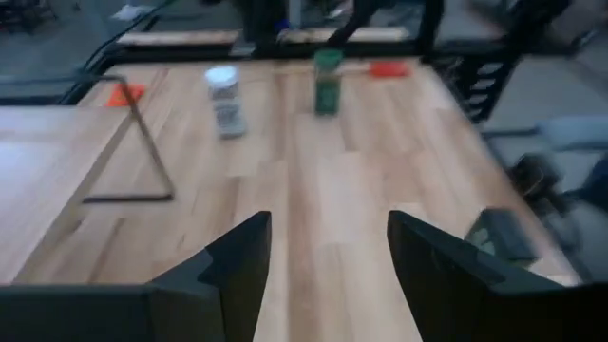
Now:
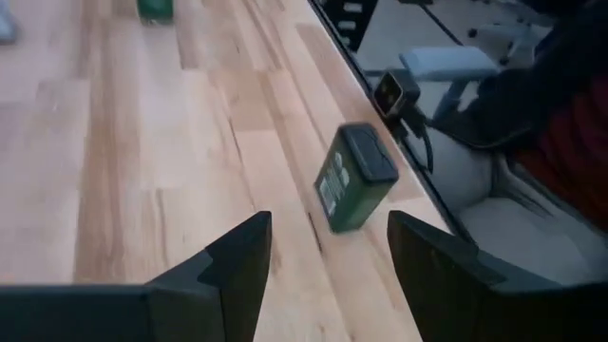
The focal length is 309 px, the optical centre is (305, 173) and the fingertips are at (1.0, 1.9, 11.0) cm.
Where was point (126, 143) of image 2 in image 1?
[312, 208]
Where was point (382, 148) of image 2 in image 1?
[526, 231]
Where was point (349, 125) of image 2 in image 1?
[491, 209]
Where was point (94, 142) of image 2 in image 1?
[292, 207]
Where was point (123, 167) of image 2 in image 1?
[312, 226]
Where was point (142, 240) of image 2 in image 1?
[328, 281]
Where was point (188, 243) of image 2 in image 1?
[359, 288]
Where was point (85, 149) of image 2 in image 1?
[287, 212]
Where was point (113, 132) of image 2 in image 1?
[303, 199]
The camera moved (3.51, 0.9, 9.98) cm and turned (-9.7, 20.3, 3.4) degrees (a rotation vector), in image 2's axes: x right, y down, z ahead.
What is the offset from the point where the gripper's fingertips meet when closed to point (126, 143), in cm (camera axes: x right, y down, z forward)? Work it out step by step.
Same point in image 1: (312, 208)
Lens distortion: small
Corrected for the turn = (312, 208) rotated by (9.7, -20.3, -3.4) degrees = (199, 158)
Parallax in x = 199 − 126 = 73 px
Pixels from centre = 199 − 305 = -106 px
Depth = (focal length × move right − pixels from centre × move ahead) / parallax = (309 × 3.51 − (-106) × 9.98) / 73 = (1084.59 − (-1057.88)) / 73 = 2142.47 / 73 = 29.3 cm
Right of the camera ≈ -17.2 cm
Down from the camera ≈ -2.8 cm
Offset = (right, down, depth) − fingertips = (-17.2, -2.8, 29.3) − (1.0, 1.9, 11.0) = (-18.2, -4.7, 18.3) cm
Between the fingers? no
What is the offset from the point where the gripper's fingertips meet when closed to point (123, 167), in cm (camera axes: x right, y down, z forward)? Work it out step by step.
Same point in image 1: (312, 226)
Lens distortion: small
Corrected for the turn = (312, 226) rotated by (9.7, -20.3, -3.4) degrees = (201, 177)
Parallax in x = 201 − 123 = 78 px
Pixels from centre = 201 − 305 = -104 px
Depth = (focal length × move right − pixels from centre × move ahead) / parallax = (309 × 3.51 − (-104) × 9.98) / 78 = (1084.59 − (-1037.92)) / 78 = 2122.51 / 78 = 27.2 cm
Right of the camera ≈ -16.2 cm
Down from the camera ≈ -0.5 cm
Offset = (right, down, depth) − fingertips = (-16.2, -0.5, 27.2) − (1.0, 1.9, 11.0) = (-17.2, -2.4, 16.2) cm
Between the fingers? no
